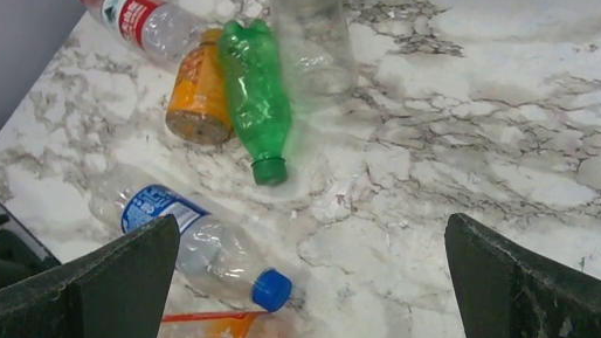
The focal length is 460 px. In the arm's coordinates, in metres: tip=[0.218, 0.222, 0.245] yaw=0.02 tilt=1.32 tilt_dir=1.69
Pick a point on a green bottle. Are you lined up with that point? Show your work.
Green bottle: pixel (249, 56)
Spot straight below the gripper: (431, 312)
Gap right in the picture ≈ -0.133 m
Gap up in the picture ≈ 0.228 m
Picture right, in the arm's axes = (cos(yaw), sin(yaw)) = (cos(0.02), sin(0.02)) = (1.000, 0.020)
Picture up, in the arm's axes = (-sin(yaw), cos(yaw)) = (-0.020, 1.000)
Move = gap right × picture right + gap up × picture up = -0.133 × (1.000, 0.020) + 0.228 × (-0.020, 1.000) = (-0.138, 0.225) m
Target = tip + move = (0.218, 0.222) + (-0.138, 0.225) = (0.080, 0.447) m
Distance to move = √((-0.138)² + 0.225²) = 0.264 m
Lined up (within 0.02 m)? 0.264 ≥ 0.02, so no
